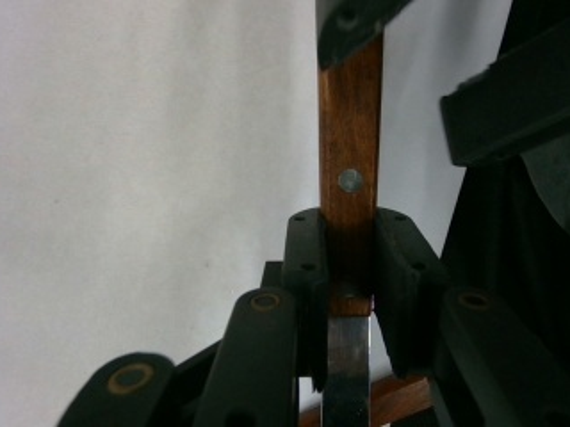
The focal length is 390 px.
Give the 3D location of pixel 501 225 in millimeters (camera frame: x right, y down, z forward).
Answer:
(119, 6, 203)

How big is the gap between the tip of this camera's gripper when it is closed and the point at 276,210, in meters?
0.039

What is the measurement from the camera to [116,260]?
0.476ft

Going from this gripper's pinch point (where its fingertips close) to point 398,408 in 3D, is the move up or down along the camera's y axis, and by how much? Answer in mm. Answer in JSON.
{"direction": "down", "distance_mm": 72}

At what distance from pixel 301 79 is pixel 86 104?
7.4 centimetres

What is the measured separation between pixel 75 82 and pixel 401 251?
4.79 inches

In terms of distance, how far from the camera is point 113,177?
0.460ft

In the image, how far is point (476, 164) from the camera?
9.7 centimetres

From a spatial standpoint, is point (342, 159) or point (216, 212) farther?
point (216, 212)

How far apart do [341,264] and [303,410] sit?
97 mm

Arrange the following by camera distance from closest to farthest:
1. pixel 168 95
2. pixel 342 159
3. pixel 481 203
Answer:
pixel 342 159 → pixel 168 95 → pixel 481 203

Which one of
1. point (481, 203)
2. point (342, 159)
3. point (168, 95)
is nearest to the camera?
point (342, 159)

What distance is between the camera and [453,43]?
0.446ft

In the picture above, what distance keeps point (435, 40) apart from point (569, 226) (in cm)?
14.7

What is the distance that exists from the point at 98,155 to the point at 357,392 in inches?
4.46

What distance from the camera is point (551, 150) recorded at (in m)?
0.196

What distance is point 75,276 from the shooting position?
0.146m

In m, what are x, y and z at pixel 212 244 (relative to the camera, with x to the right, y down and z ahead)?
(-0.026, 0.012, 0.146)

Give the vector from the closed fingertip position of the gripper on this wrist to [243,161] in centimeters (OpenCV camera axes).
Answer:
(-3.3, -2.6, 2.8)

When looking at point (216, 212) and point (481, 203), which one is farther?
point (481, 203)

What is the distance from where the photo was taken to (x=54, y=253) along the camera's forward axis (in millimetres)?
144

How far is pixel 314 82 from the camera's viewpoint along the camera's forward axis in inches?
5.39

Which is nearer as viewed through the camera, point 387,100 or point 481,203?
point 387,100

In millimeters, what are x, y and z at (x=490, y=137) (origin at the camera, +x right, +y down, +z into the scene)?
(50, -18, 90)

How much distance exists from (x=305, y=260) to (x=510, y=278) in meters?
0.187

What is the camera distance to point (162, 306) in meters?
0.149

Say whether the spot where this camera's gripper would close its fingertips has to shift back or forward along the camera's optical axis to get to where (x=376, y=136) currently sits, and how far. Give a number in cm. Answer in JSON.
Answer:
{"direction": "back", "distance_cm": 3.3}
